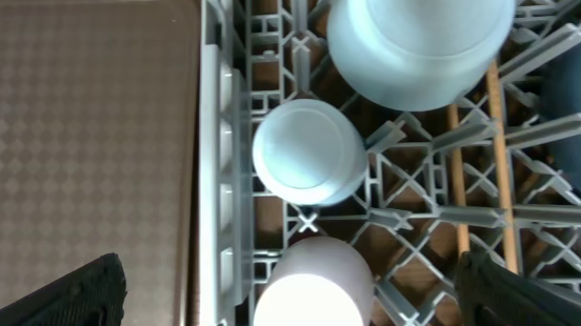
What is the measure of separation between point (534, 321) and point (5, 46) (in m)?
0.422

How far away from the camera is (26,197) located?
0.294 meters

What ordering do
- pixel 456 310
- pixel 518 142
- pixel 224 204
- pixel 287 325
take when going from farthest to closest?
1. pixel 456 310
2. pixel 518 142
3. pixel 224 204
4. pixel 287 325

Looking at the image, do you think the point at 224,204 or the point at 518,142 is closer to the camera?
the point at 224,204

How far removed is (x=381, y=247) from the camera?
0.275 m

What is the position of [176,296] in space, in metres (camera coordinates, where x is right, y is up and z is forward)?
(-0.094, -0.109, 0.278)

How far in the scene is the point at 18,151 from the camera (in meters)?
0.299

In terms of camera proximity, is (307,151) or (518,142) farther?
(518,142)

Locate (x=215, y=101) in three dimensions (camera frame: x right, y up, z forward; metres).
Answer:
(-0.044, 0.036, 0.197)

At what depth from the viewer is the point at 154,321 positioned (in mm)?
277

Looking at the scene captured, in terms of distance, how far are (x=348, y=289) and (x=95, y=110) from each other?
0.862 ft

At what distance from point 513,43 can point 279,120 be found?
0.732 ft

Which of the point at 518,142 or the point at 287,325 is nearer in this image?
the point at 287,325

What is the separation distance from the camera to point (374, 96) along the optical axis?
0.235 meters

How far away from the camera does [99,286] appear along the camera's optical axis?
0.084m

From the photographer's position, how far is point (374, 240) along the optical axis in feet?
0.906

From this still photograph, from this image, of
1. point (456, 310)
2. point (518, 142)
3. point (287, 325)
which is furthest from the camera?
point (456, 310)

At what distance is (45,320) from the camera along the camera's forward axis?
2.59 inches

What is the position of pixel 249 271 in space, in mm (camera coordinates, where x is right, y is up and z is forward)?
(-30, -82, 257)

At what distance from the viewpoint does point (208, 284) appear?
0.599 feet

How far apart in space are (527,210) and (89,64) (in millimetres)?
376

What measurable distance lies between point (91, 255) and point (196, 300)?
0.099 meters

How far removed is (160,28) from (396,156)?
23.6 centimetres
